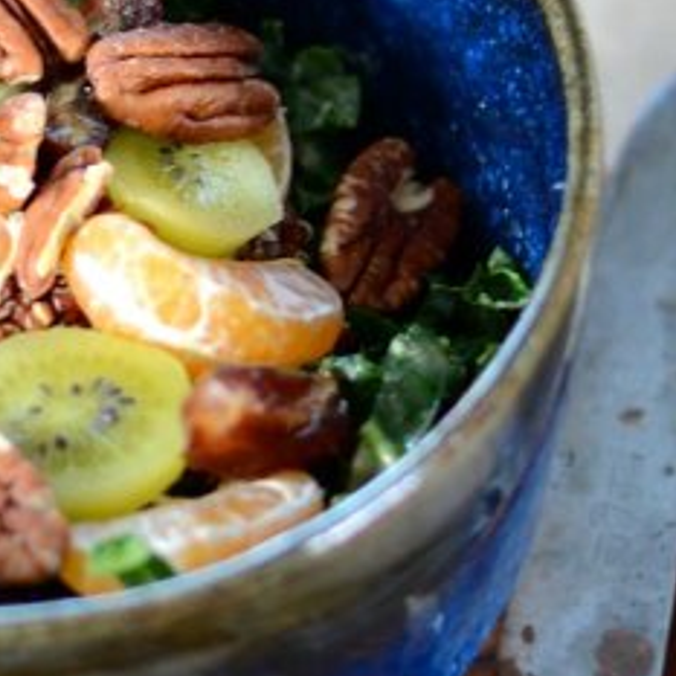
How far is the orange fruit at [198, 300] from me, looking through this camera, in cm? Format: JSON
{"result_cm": 48.0}
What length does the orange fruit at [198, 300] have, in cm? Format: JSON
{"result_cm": 3.7}
